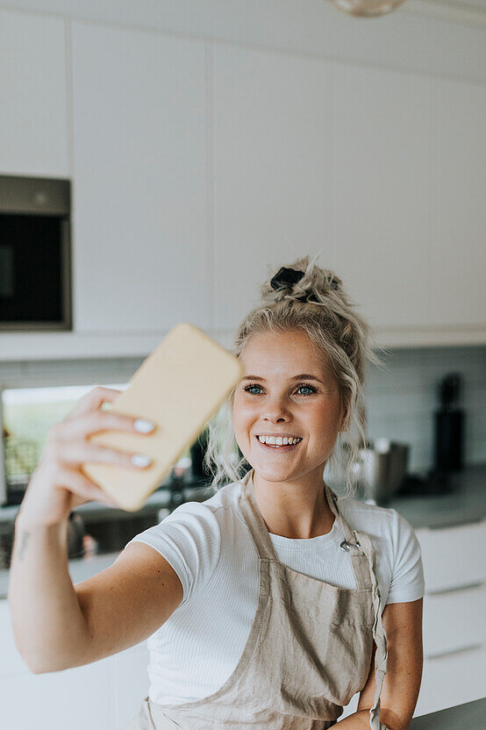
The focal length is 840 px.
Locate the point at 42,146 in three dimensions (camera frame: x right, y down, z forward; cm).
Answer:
(-55, -59, 234)

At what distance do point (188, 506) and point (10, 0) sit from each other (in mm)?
1612

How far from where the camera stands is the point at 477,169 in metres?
3.09

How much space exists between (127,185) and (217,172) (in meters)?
0.30

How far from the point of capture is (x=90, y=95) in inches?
94.0

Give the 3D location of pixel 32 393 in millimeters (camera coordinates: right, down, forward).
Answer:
(-663, 90, 2671)

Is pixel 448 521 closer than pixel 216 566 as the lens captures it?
No

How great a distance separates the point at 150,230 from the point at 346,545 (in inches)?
54.4

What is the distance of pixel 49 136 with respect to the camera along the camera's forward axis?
92.2 inches

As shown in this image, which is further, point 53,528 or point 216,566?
point 216,566

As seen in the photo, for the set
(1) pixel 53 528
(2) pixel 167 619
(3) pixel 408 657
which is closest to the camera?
(1) pixel 53 528

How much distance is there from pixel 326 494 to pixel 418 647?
297mm

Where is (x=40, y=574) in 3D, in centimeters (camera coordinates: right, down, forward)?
(-21, 22, 88)

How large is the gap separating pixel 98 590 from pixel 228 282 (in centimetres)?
171

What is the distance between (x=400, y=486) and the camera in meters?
2.92

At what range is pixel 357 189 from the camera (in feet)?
9.35

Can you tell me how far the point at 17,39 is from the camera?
2.28 metres

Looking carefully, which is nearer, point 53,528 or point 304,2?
point 53,528

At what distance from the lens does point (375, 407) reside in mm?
3314

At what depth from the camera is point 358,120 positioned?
2832 mm

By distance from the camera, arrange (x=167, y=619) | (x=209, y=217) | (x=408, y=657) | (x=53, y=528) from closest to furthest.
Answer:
(x=53, y=528) < (x=167, y=619) < (x=408, y=657) < (x=209, y=217)

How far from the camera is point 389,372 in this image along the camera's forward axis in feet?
10.9

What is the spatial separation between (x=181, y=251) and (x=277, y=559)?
4.59ft
